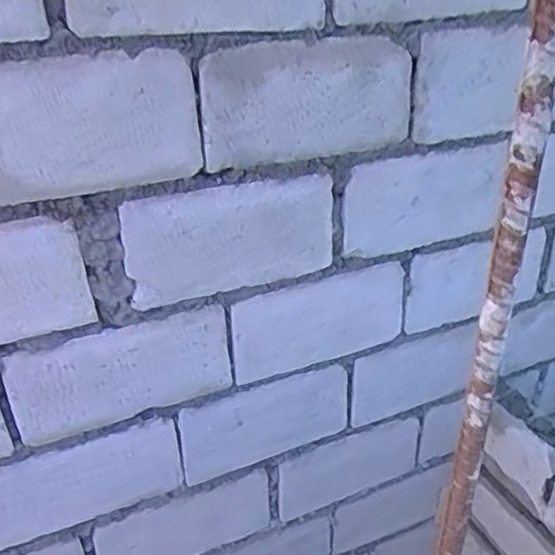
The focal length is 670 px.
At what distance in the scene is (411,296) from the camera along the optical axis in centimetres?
146.1

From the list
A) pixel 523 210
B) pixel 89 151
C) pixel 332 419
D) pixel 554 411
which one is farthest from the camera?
pixel 554 411

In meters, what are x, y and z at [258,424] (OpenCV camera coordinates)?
(-0.041, 0.320, 1.431)

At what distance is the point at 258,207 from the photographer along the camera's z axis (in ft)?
3.957

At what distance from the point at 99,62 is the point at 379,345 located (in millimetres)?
803

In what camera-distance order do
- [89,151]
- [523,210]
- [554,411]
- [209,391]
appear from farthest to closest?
[554,411], [209,391], [89,151], [523,210]

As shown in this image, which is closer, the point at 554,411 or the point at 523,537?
the point at 523,537

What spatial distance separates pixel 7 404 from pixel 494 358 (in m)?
1.083

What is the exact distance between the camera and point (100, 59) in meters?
1.060

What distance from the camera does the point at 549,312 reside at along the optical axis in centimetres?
172.4

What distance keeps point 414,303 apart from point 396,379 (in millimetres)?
204

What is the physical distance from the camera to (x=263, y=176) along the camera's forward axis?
3.951 feet

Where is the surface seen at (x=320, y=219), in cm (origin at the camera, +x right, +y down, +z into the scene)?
(8.2, -10.7, 127.5)

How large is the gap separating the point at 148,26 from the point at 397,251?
25.22 inches

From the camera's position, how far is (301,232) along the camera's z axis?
1.273 meters

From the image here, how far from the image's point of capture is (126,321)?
121.3 centimetres

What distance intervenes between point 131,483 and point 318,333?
1.610 feet

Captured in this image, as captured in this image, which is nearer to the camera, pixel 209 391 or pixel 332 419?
pixel 209 391

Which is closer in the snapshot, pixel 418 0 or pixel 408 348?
pixel 418 0

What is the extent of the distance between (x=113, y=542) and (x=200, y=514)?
0.192 metres

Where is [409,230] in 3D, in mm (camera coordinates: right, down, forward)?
(275, -97, 1390)

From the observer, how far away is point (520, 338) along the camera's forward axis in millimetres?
1724

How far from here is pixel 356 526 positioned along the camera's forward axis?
1.732m
